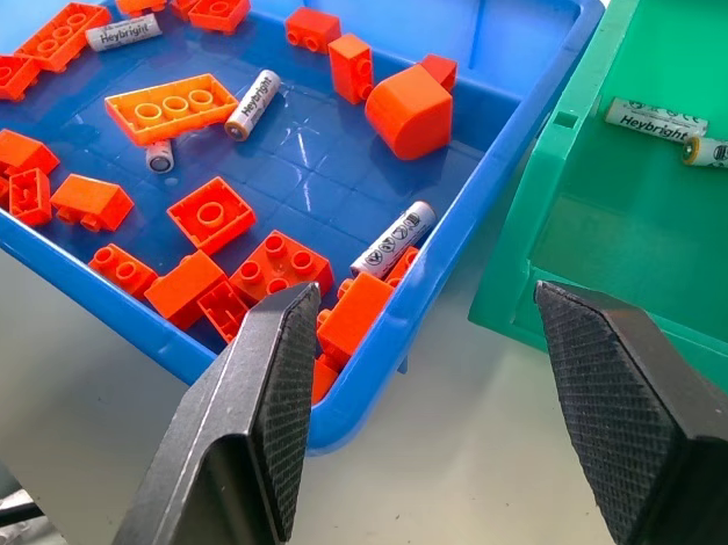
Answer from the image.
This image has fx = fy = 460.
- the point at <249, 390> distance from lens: 6.4 cm
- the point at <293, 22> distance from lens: 29.0 cm
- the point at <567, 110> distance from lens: 16.1 cm
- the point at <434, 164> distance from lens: 24.7 cm
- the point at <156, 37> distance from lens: 31.8 cm
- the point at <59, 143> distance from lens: 26.7 cm
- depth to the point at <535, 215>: 15.6 cm
